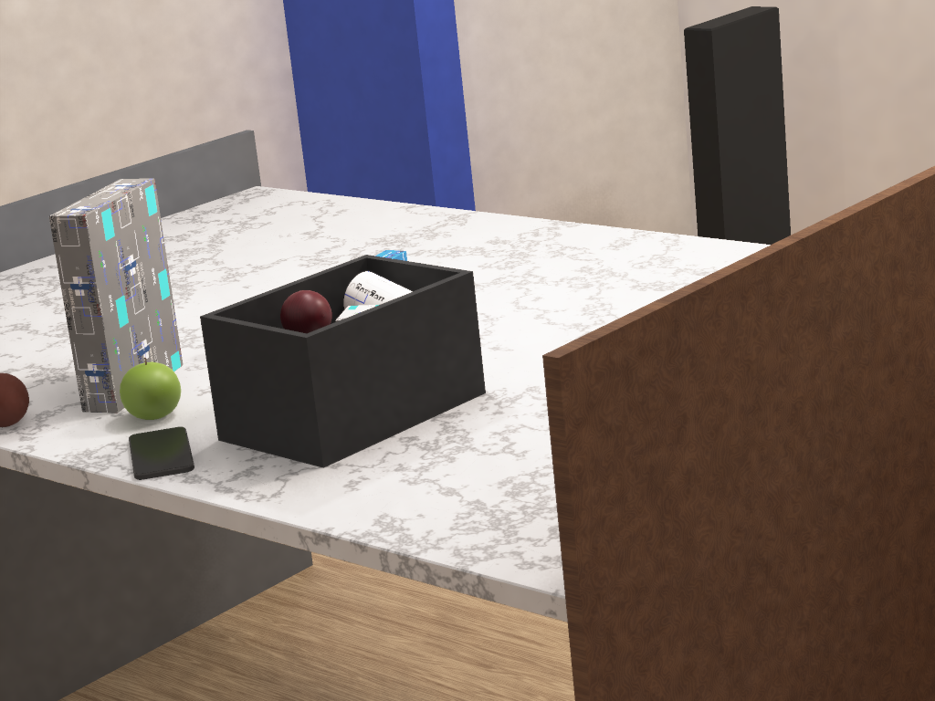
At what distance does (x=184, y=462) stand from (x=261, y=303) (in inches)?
9.41

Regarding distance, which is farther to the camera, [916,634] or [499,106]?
[499,106]

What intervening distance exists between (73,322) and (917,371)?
1122 mm

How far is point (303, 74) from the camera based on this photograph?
17.720 feet

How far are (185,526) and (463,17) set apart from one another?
7.025ft

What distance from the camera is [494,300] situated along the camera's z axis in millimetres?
3128

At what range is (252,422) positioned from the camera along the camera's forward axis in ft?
8.519

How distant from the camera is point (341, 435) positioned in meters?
2.539

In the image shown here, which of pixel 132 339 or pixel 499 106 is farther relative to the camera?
pixel 499 106

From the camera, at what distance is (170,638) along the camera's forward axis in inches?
158.13

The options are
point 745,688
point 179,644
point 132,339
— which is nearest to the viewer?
point 745,688

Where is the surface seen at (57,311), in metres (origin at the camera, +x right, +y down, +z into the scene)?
(-0.666, -0.063, 3.318)

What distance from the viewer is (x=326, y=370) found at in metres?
2.505

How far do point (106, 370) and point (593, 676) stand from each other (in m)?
0.969

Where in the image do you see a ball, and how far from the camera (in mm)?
(305,312), 2618 mm

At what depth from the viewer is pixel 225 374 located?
8.550 feet

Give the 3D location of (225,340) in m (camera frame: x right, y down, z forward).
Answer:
(-0.305, -0.012, 2.584)

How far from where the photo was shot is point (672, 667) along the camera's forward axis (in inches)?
87.45
